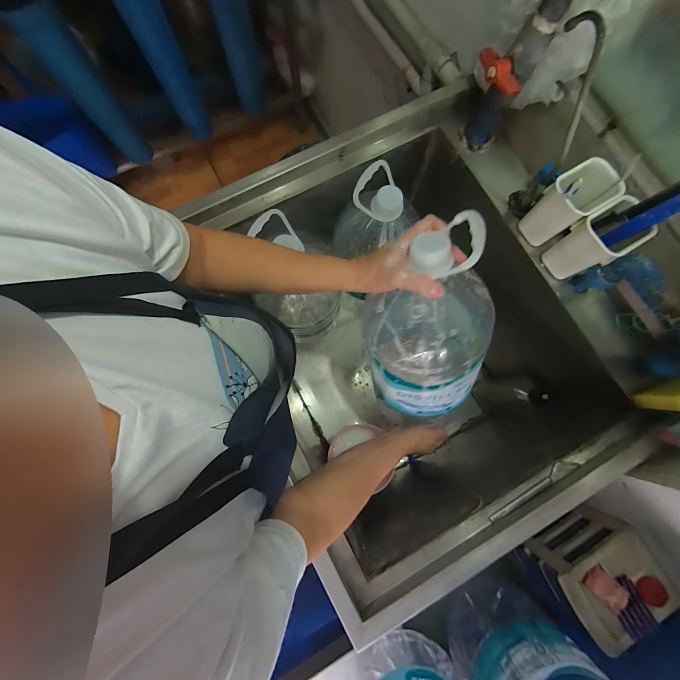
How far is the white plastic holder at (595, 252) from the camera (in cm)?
47.8
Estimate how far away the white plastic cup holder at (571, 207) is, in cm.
48.1
